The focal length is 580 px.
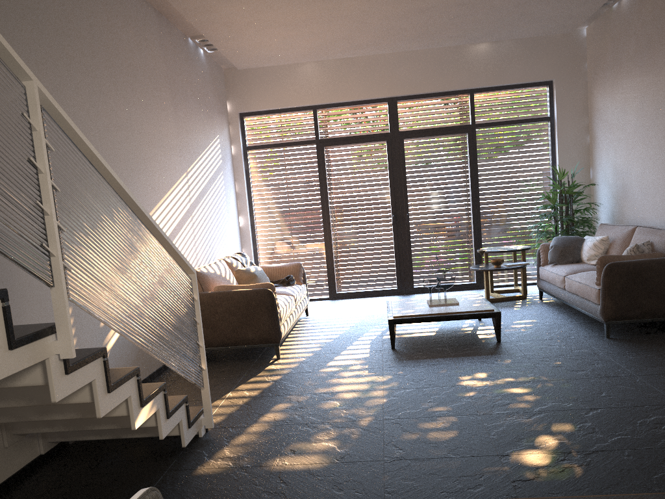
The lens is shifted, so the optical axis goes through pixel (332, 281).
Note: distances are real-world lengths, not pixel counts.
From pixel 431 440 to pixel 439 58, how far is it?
6.41 m

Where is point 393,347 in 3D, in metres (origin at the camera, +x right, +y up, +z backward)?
(0.58, -0.63, -5.46)

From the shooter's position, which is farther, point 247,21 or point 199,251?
point 199,251

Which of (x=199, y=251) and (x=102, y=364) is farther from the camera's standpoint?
(x=199, y=251)

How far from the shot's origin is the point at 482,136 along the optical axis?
27.6 feet

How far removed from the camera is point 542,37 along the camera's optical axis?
8011 millimetres

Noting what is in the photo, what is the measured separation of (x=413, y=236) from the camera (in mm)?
8678

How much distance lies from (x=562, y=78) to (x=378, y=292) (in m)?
3.98

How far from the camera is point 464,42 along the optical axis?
302 inches

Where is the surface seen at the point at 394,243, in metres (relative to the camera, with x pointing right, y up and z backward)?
(0.93, 0.57, -8.63)

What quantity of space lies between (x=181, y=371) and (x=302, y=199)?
5.80 metres

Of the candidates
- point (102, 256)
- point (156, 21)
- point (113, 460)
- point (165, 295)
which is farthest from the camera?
point (156, 21)

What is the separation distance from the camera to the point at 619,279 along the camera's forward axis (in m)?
5.06

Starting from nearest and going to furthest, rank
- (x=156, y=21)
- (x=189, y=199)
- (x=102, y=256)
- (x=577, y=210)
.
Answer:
(x=102, y=256)
(x=156, y=21)
(x=189, y=199)
(x=577, y=210)

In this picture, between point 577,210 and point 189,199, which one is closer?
point 189,199

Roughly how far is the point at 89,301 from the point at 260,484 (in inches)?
51.2

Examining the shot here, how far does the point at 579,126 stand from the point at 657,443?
20.4 ft

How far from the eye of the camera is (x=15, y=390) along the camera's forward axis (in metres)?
2.49

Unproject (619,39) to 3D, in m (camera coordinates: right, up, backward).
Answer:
(3.45, 2.90, -6.91)

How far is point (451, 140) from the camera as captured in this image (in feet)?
27.7

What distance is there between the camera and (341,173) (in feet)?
28.4

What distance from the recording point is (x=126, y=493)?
2.96 meters

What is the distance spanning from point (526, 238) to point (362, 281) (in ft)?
8.28
